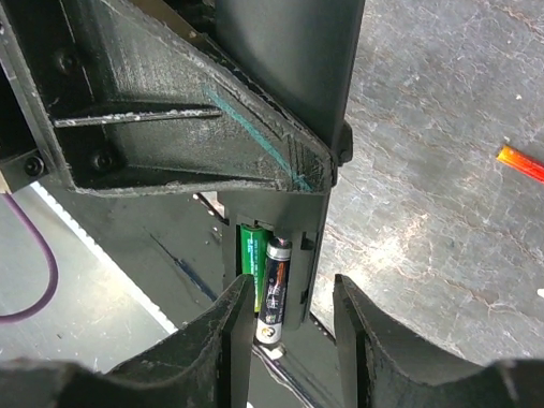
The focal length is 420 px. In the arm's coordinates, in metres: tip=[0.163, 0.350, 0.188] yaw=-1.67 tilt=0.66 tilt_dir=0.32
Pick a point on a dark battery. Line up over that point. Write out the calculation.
Dark battery: at (270, 320)
Spot straight below the gripper: (296, 276)
Error right in the image ≈ -0.011 m
Error up in the image ≈ -0.020 m
Image right, in the arm's axes = (cos(yaw), sin(yaw)) = (cos(-1.67), sin(-1.67)) = (-0.099, -0.995)
Image up, in the arm's axes = (-sin(yaw), cos(yaw)) = (0.995, -0.099)
Move = error right * image right + error up * image up = -0.011 * (-0.099, -0.995) + (-0.020) * (0.995, -0.099) = (-0.019, 0.013) m
New position = tip + move = (0.163, 0.350) + (-0.019, 0.013) = (0.144, 0.363) m
Length of the move = sqrt((-0.019)^2 + 0.013^2) = 0.023 m
Lined up before moving (within 0.02 m)? 0.023 >= 0.02, so no
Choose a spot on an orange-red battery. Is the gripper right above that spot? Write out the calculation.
Orange-red battery: at (511, 157)
Spot straight below the gripper: (296, 276)
Error right in the image ≈ 0.094 m
Error up in the image ≈ 0.028 m
Image right, in the arm's axes = (cos(yaw), sin(yaw)) = (cos(-1.67), sin(-1.67)) = (-0.099, -0.995)
Image up, in the arm's axes = (-sin(yaw), cos(yaw)) = (0.995, -0.099)
Move = error right * image right + error up * image up = 0.094 * (-0.099, -0.995) + 0.028 * (0.995, -0.099) = (0.019, -0.096) m
New position = tip + move = (0.163, 0.350) + (0.019, -0.096) = (0.182, 0.254) m
Length of the move = sqrt(0.019^2 + (-0.096)^2) = 0.098 m
Lined up (within 0.02 m)? 0.098 >= 0.02, so no
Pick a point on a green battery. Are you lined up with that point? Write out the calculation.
Green battery: at (253, 237)
Spot straight below the gripper: (296, 276)
Error right in the image ≈ -0.015 m
Error up in the image ≈ 0.016 m
Image right, in the arm's axes = (cos(yaw), sin(yaw)) = (cos(-1.67), sin(-1.67)) = (-0.099, -0.995)
Image up, in the arm's axes = (-sin(yaw), cos(yaw)) = (0.995, -0.099)
Move = error right * image right + error up * image up = -0.015 * (-0.099, -0.995) + 0.016 * (0.995, -0.099) = (0.017, 0.013) m
New position = tip + move = (0.163, 0.350) + (0.017, 0.013) = (0.180, 0.363) m
Length of the move = sqrt(0.017^2 + 0.013^2) = 0.021 m
Lined up (within 0.02 m)? 0.021 >= 0.02, so no
